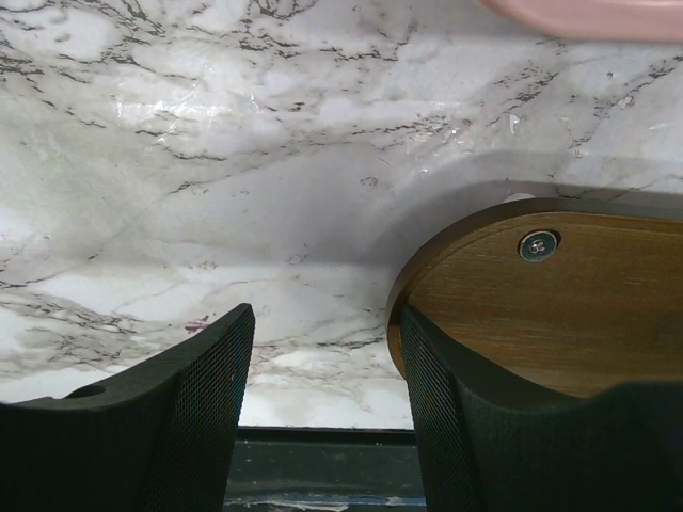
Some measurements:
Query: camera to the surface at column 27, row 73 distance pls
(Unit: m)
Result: Maybe 0.128 metres.
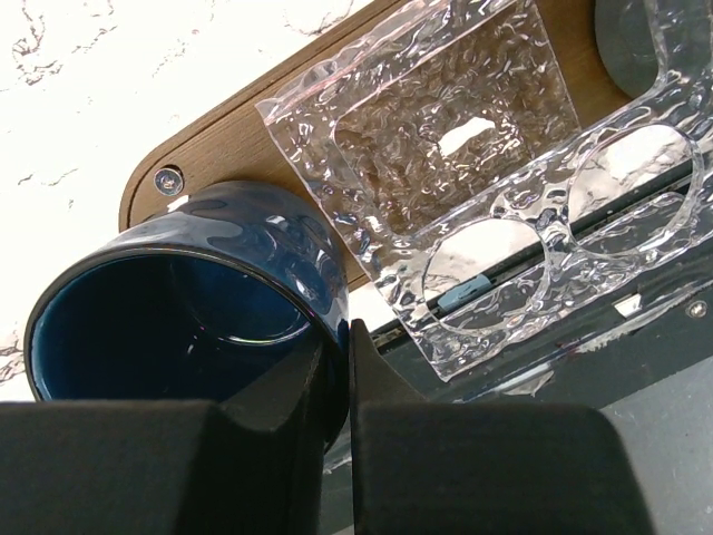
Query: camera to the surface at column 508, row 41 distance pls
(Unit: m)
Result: Maybe 0.170 metres.
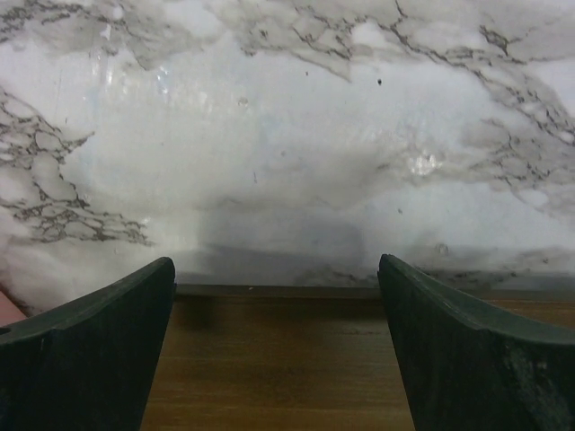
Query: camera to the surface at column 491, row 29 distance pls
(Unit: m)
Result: Maybe 0.144 metres.
